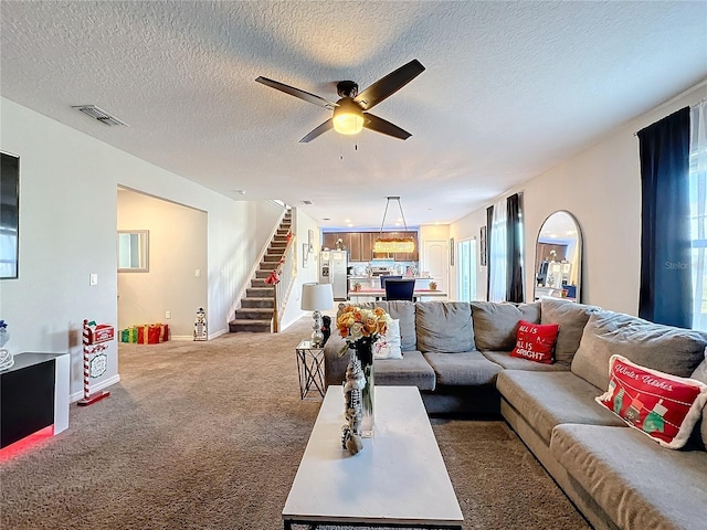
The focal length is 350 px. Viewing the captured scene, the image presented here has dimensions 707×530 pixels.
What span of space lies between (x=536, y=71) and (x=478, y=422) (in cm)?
266

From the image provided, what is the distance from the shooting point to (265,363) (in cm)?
464

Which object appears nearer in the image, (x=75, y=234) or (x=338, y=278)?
(x=75, y=234)

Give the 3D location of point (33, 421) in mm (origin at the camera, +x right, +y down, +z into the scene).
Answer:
(-2327, 1138, 2547)

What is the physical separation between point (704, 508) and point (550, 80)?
2.42 meters

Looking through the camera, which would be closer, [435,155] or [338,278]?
[435,155]

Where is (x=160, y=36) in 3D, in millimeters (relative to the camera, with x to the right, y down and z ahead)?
(-1062, -1257, 1928)

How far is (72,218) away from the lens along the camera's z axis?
3.34 m

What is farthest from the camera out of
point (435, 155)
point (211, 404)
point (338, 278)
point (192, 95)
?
point (338, 278)

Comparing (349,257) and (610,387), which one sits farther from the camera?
(349,257)

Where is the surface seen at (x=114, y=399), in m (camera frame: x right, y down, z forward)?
(-2.36, 1.33, 3.46)

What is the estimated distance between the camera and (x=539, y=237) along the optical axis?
479 cm

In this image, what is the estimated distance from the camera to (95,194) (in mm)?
3623

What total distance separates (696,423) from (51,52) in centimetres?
400

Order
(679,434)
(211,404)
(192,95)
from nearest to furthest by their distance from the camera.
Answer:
(679,434)
(192,95)
(211,404)

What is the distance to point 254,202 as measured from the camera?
8453 mm

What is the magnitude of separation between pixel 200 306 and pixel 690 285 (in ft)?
20.4

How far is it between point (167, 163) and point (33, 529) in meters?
3.77

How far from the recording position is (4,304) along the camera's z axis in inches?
107

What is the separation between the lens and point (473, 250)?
877 cm

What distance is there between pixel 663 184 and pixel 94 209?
16.9 feet

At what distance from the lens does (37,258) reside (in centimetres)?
298

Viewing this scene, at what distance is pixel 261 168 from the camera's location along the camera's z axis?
15.0 ft
